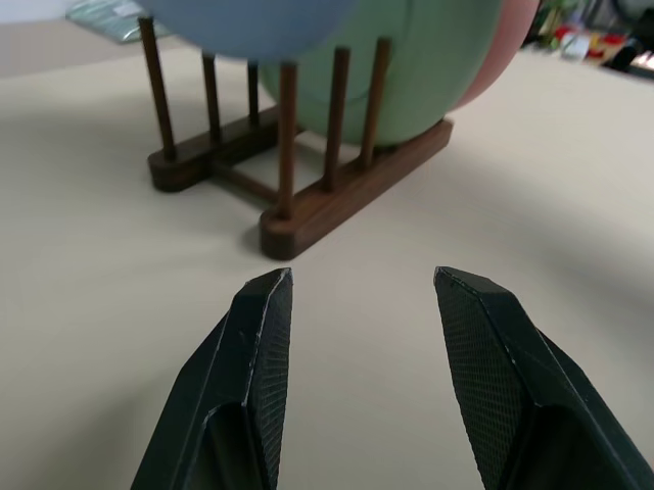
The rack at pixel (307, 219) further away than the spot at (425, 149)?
no
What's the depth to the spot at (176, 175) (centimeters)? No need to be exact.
Approximately 25 cm.
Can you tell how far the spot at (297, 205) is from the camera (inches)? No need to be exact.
Estimated at 9 in.
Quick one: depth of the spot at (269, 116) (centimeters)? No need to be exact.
31 cm.
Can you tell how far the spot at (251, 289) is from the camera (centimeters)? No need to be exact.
Roughly 8 cm from the viewpoint.
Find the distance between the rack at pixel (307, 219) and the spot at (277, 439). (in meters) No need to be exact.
Approximately 0.15 m.
